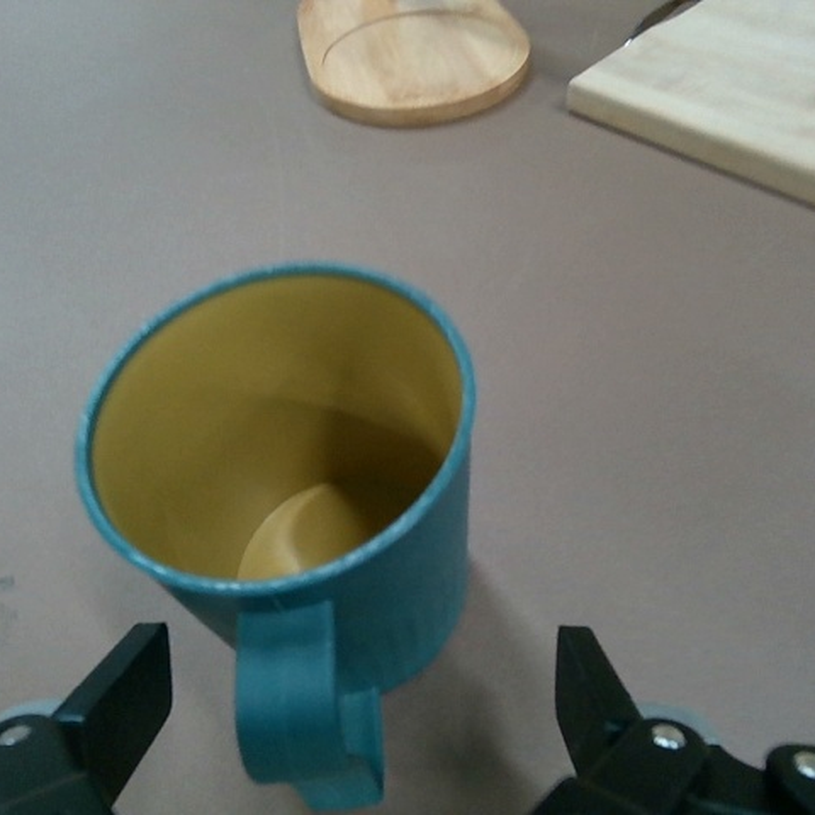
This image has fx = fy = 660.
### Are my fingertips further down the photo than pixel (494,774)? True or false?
False.

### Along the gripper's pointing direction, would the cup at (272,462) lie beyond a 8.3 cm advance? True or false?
False.

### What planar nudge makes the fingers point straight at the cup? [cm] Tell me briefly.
The offset is 3.1 cm left and 4.4 cm up.

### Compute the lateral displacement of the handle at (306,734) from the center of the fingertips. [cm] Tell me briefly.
My estimate is 0.6 cm left.

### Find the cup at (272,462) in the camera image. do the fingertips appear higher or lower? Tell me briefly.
In the camera image, the fingertips appear lower than the cup at (272,462).

